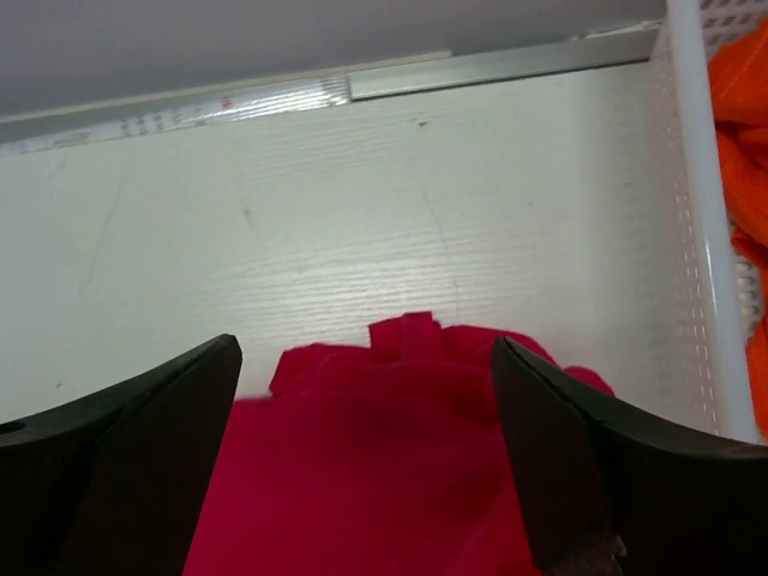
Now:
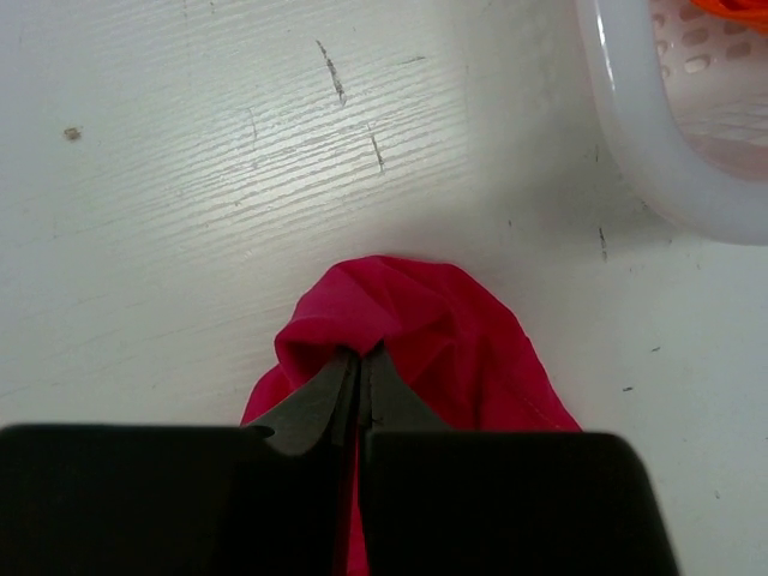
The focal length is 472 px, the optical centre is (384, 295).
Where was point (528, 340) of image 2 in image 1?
out of view
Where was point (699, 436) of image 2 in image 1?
out of view
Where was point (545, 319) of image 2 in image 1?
out of view
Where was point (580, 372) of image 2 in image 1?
out of view
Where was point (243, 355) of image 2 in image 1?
out of view
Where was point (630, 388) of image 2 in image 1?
out of view
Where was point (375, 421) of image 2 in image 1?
on the gripper
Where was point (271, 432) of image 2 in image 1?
on the gripper
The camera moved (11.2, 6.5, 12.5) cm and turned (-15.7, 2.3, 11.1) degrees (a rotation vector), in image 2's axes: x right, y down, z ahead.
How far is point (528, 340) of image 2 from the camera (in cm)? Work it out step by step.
Same point in image 1: out of view, so can't triangulate
Depth by eye: about 20.4 cm
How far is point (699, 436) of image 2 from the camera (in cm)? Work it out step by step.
Same point in image 1: out of view, so can't triangulate
Depth by eye: about 22.0 cm
